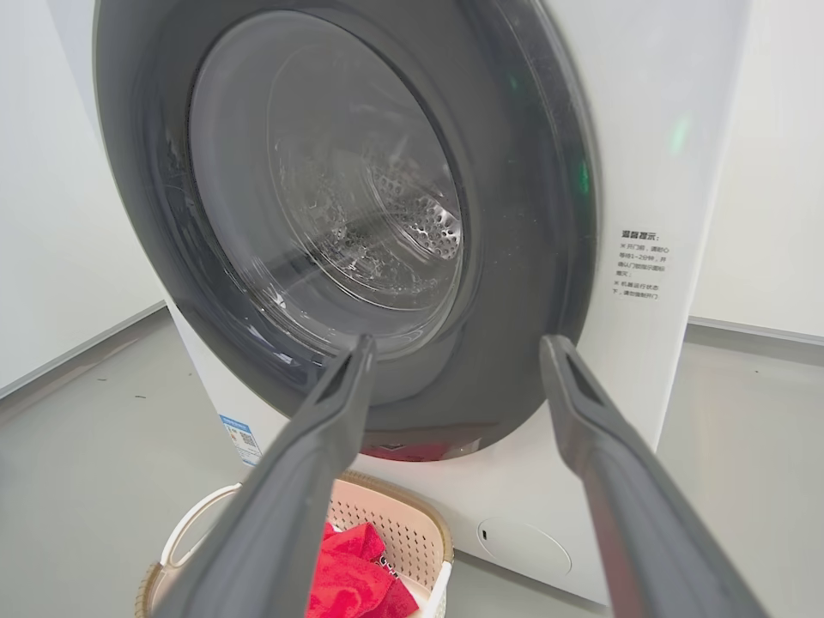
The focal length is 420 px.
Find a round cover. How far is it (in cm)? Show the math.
Location: (523, 548)
Edges: (477, 526), (569, 571)
Span in pixels = sqrt((569 - 477)^2 + (571 - 526)^2) = 102 px
True span ≈ 10.8 cm
Distance from the camera = focal length * true span / span in pixels = 420 * 10.8 / 102 = 44.5 cm
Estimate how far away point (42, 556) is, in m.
0.60
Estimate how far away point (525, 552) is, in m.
0.46
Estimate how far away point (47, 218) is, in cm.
89.4
